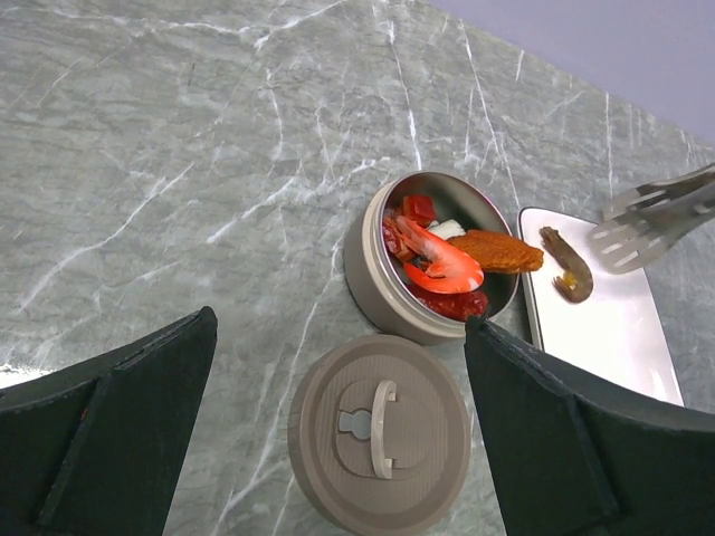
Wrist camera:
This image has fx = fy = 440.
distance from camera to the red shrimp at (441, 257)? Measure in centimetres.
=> Approximately 28.0 cm.
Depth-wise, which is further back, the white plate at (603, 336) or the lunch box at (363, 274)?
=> The white plate.
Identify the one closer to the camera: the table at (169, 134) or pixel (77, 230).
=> Pixel (77, 230).
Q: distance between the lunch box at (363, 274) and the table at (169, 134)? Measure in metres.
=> Approximately 0.158 m.
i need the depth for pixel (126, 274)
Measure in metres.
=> Approximately 0.245 m.
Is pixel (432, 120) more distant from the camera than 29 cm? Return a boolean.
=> True
